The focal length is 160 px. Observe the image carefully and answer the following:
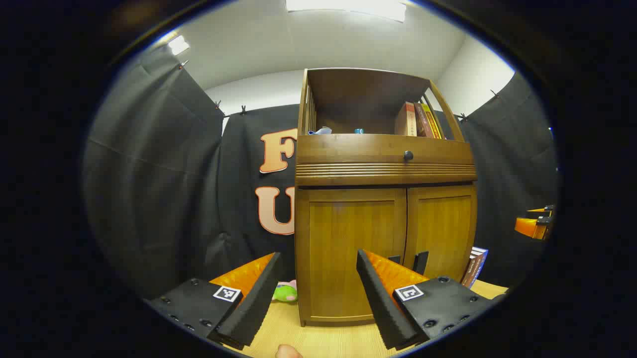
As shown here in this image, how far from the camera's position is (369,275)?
0.097 metres

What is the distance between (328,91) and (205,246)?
116.8 centimetres

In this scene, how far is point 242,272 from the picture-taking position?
0.096 m

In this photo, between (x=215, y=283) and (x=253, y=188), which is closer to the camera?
(x=215, y=283)

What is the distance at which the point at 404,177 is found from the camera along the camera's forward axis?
1.184 feet

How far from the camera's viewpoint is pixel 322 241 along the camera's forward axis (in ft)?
1.200

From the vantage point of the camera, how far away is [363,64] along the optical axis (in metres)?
1.602

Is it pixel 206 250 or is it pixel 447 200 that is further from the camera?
pixel 206 250

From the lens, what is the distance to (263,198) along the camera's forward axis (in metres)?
0.926

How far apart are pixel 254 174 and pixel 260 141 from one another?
26.6 centimetres

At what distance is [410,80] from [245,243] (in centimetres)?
142.4

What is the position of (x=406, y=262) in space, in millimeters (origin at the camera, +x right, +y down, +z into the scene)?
(234, 247, 323)

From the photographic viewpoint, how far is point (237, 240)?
862 millimetres

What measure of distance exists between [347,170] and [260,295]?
13.49 inches

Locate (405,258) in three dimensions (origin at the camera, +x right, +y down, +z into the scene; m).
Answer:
(0.232, 0.233, 0.327)

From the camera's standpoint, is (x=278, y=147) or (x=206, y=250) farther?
(x=278, y=147)

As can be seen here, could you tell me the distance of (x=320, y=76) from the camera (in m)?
0.596

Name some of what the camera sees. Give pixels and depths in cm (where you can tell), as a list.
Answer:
- book (475,266)
- round knob (408,155): 35.3 cm
- wooden table (323,343)
- shoe cabinet (383,199): 37.0 cm
